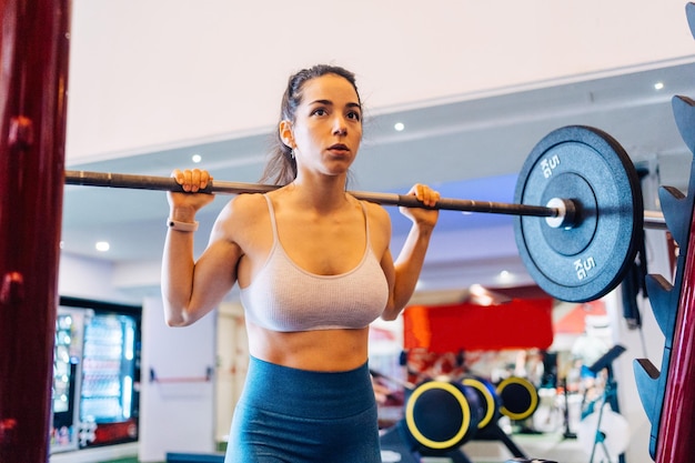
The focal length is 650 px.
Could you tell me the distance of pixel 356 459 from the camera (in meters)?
1.33

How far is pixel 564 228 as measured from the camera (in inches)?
81.6

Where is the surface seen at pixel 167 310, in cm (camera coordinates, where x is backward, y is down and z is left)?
(-140, 17, 39)

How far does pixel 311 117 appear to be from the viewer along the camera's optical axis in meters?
1.43

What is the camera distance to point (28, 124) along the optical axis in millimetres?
405

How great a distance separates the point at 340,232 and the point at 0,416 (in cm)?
110

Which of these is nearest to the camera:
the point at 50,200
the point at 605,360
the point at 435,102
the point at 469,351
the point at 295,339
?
the point at 50,200

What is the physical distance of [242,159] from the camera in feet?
14.3

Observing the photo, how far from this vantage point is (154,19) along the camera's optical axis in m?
4.14

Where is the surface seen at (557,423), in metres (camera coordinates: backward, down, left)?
(-8.81, 2.59, -2.84)

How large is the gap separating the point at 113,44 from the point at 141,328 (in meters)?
6.18

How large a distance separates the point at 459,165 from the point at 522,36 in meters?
1.38

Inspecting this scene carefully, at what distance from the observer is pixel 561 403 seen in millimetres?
8711

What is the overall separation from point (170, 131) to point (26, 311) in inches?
151

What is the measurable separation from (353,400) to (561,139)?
1150 mm

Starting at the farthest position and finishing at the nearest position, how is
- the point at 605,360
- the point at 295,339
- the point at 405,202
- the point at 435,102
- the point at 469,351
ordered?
1. the point at 469,351
2. the point at 605,360
3. the point at 435,102
4. the point at 405,202
5. the point at 295,339

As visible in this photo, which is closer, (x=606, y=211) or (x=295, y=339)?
(x=295, y=339)

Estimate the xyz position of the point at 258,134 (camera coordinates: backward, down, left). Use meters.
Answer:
(-3.85, -0.57, 0.53)

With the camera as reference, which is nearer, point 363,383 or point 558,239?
point 363,383

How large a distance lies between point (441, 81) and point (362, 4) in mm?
652

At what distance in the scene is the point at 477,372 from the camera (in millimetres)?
9406

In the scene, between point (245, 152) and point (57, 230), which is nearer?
point (57, 230)

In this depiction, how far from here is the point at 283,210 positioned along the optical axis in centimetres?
144
